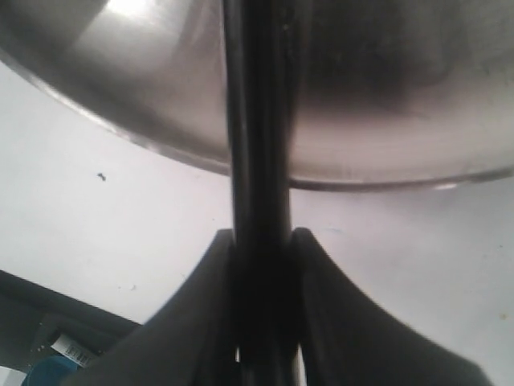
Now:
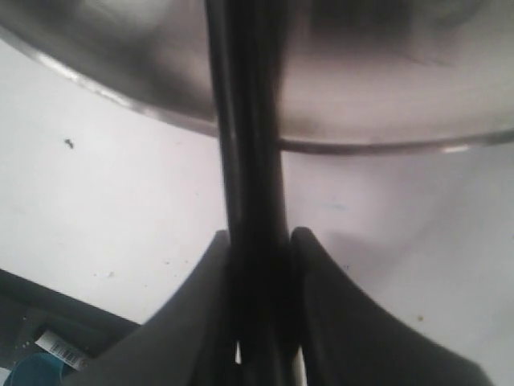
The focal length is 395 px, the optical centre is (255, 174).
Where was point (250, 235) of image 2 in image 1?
moved
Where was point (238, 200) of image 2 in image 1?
moved
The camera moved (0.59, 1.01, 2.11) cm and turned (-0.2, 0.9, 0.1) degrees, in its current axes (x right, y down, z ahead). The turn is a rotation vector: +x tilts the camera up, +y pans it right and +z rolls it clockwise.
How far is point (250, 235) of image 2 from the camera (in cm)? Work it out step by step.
Same point in image 1: it moved, so can't triangulate
Depth ≈ 10.3 cm
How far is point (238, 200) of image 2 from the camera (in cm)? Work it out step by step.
Same point in image 1: it moved, so can't triangulate
Depth ≈ 10.3 cm
